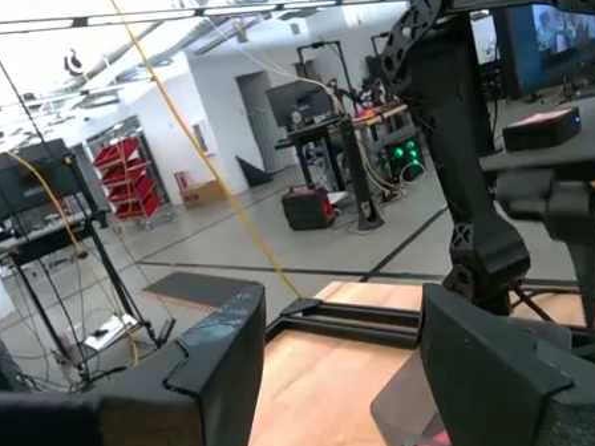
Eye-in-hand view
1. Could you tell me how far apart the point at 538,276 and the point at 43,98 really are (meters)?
Approximately 5.29 m
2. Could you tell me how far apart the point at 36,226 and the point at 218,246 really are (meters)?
Approximately 2.11 m
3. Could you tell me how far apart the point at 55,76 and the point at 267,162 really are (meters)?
Approximately 2.80 m
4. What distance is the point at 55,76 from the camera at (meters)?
Approximately 5.02 m
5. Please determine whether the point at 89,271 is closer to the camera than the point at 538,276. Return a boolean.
False
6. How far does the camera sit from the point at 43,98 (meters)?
Approximately 4.96 m
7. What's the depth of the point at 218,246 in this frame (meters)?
Approximately 4.71 m
